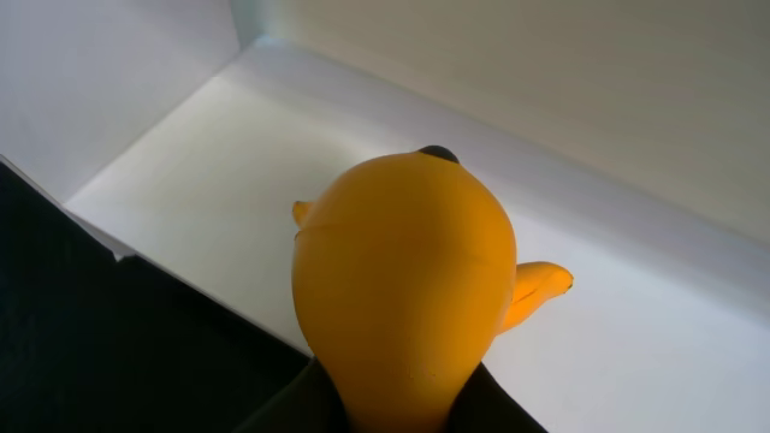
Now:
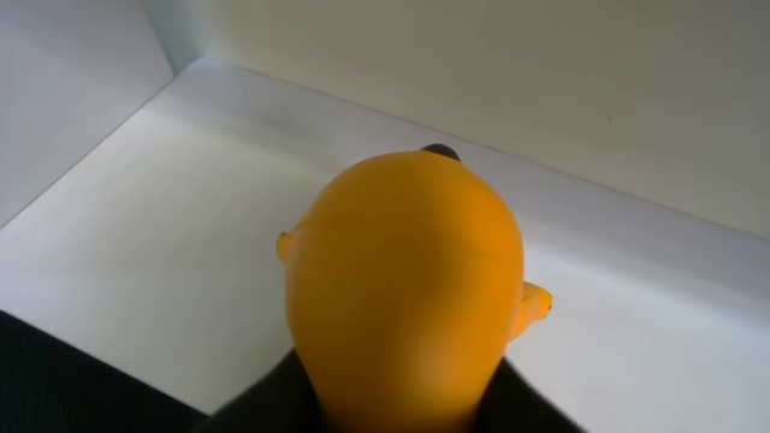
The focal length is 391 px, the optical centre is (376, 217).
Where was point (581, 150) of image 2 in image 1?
[597, 148]
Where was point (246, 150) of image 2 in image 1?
[302, 121]
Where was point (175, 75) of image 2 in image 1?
[242, 47]
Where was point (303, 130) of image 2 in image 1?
[352, 108]
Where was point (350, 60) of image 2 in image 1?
[400, 49]
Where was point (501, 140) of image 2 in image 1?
[526, 132]
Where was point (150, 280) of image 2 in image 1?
[221, 221]
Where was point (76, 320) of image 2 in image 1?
[162, 246]
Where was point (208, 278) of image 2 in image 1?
[268, 224]
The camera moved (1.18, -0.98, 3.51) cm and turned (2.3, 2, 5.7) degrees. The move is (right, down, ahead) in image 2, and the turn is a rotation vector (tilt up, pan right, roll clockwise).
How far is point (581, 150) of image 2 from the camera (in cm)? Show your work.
Same point in image 1: (597, 148)
Lens distortion: small
Corrected for the turn = (597, 148) rotated by (-2.3, -2, -5.7) degrees = (571, 145)
Disparity in x = 571 − 581 = -10 px
Pixels from centre = 571 − 376 = 195 px
Depth = (focal length × move right − pixels from centre × move ahead) / disparity = (391 × 1.18 − 195 × 3.51) / (-10) = (461.38 − 684.45) / (-10) = -223.07 / (-10) = 22.3 cm
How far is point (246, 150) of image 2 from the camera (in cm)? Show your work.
Same point in image 1: (302, 121)
Lens distortion: small
Corrected for the turn = (302, 121) rotated by (-2.3, -2, -5.7) degrees = (280, 145)
Disparity in x = 280 − 246 = 34 px
Pixels from centre = 280 − 376 = -96 px
Depth = (focal length × move right − pixels from centre × move ahead) / disparity = (391 × 1.18 − (-96) × 3.51) / 34 = (461.38 − (-336.96)) / 34 = 798.34 / 34 = 23.5 cm
